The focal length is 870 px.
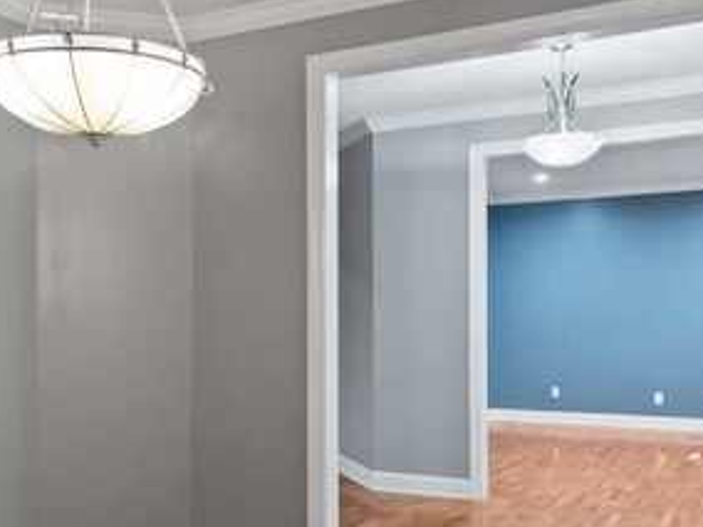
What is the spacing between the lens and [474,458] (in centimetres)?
612

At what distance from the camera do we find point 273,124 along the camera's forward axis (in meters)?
4.18

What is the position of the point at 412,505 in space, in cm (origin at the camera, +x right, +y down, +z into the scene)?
(41, 167, 589)

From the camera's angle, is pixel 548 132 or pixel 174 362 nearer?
pixel 174 362

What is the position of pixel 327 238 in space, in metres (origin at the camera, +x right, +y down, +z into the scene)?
(-0.11, -0.11, 4.04)

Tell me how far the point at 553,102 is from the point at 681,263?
15.8 feet

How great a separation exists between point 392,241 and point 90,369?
3.04 m

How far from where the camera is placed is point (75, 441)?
13.3 feet

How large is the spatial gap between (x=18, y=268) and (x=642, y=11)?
286 centimetres

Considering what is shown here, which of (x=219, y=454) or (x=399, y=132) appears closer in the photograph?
(x=219, y=454)

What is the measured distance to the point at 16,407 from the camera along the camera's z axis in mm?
3904

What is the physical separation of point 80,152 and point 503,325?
24.3 feet

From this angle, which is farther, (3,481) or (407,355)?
(407,355)

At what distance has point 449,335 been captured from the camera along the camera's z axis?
6.38 meters

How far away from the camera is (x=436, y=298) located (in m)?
6.45

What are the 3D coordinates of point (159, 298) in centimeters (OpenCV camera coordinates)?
(-95, 17, 425)

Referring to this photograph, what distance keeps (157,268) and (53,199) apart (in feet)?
1.93

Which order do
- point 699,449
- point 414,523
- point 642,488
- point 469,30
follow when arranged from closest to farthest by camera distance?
point 469,30 < point 414,523 < point 642,488 < point 699,449

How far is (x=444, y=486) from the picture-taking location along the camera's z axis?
6.22 metres

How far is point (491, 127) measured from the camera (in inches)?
252

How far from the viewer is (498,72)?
218 inches

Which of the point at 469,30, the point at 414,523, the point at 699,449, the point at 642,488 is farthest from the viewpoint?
the point at 699,449

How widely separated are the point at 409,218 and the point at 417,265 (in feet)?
1.19
